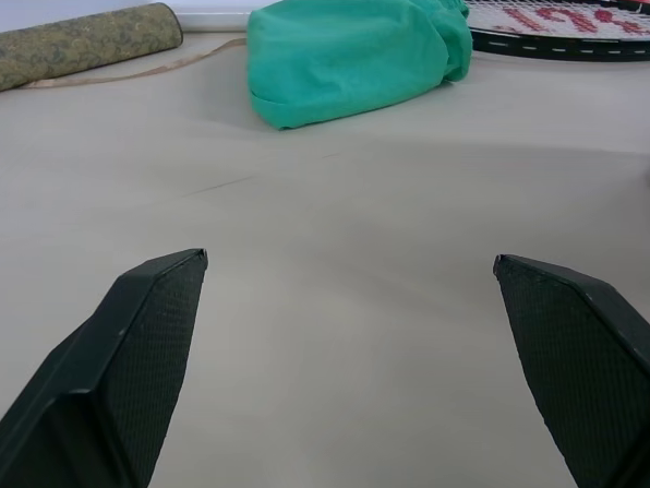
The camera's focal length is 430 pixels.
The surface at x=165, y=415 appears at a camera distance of 8 centimetres.
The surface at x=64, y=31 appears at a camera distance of 38 centimetres.
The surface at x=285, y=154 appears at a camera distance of 28 centimetres.
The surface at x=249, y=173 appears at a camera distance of 26 centimetres.
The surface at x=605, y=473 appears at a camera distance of 7 centimetres.
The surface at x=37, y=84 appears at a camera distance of 38 centimetres.
